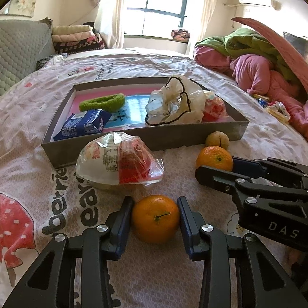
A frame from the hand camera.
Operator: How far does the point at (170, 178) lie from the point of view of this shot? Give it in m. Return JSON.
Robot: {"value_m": 0.149}
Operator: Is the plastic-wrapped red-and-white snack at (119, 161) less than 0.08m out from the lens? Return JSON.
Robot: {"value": false}
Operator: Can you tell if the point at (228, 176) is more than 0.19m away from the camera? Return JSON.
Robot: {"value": false}
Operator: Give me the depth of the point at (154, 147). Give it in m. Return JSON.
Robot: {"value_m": 0.177}
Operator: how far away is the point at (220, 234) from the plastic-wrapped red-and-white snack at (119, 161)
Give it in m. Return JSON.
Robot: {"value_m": 0.084}
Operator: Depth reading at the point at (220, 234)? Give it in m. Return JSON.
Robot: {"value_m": 0.067}
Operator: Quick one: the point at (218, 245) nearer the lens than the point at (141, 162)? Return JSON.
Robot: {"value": true}
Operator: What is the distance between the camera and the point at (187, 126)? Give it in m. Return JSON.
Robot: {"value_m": 0.172}
